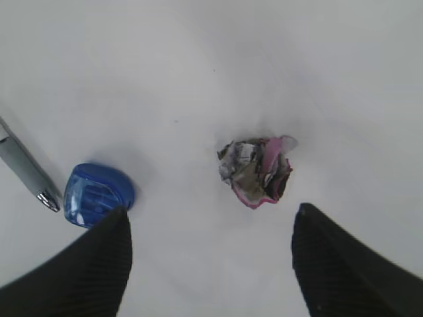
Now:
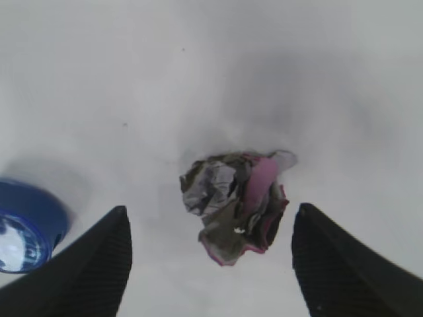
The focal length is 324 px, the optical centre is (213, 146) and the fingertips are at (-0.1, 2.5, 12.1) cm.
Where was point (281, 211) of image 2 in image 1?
[287, 174]
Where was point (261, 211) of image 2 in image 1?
[273, 172]
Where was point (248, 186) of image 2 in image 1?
[264, 158]
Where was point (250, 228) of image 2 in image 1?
[265, 183]
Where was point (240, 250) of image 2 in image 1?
[259, 198]
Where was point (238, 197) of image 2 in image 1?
[257, 160]
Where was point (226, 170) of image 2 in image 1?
[248, 146]
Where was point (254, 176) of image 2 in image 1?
[267, 149]
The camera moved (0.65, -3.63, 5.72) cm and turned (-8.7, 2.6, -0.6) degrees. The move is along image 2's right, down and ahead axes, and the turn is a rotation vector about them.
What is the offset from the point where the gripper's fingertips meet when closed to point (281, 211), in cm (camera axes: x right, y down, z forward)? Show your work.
Match in image 1: (287, 174)
Lens distortion: small
Without the rotation = (287, 174) rotated by (8.7, -2.6, 0.6) degrees = (272, 125)
Parallax in y = 125 - 211 = -86 px
Pixels from centre = 125 - 146 = -21 px
Depth = (focal length · move down - pixels from centre · move ahead) / parallax = (324 · (-3.63) - (-21) · 5.72) / (-86) = (-1176.12 - (-120.12)) / (-86) = -1056 / (-86) = 12.3 cm
Right of the camera = (x - centre x) · depth / focal length = (281 - 213) · 12.3 / 324 = 2.6 cm
Down from the camera = (y - centre y) · depth / focal length = (211 - 146) · 12.3 / 324 = 2.5 cm
Offset = (right, down, depth) - fingertips = (2.6, 2.5, 12.3) - (-0.1, 2.5, 12.1) = (2.7, 0.0, 0.2) cm
Between the fingers? maybe
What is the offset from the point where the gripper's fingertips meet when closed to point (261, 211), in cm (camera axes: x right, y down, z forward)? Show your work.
Match in image 1: (273, 172)
Lens distortion: small
Without the rotation = (273, 172) rotated by (8.7, -2.6, 0.6) degrees = (258, 123)
Parallax in y = 123 - 211 = -88 px
Pixels from centre = 123 - 146 = -23 px
Depth = (focal length · move down - pixels from centre · move ahead) / parallax = (324 · (-3.63) - (-23) · 5.72) / (-88) = (-1176.12 - (-131.56)) / (-88) = -1044.56 / (-88) = 11.9 cm
Right of the camera = (x - centre x) · depth / focal length = (261 - 213) · 11.9 / 324 = 1.8 cm
Down from the camera = (y - centre y) · depth / focal length = (211 - 146) · 11.9 / 324 = 2.4 cm
Offset = (right, down, depth) - fingertips = (1.8, 2.4, 11.9) - (-0.1, 2.5, 12.1) = (1.9, -0.1, -0.2) cm
Between the fingers? yes
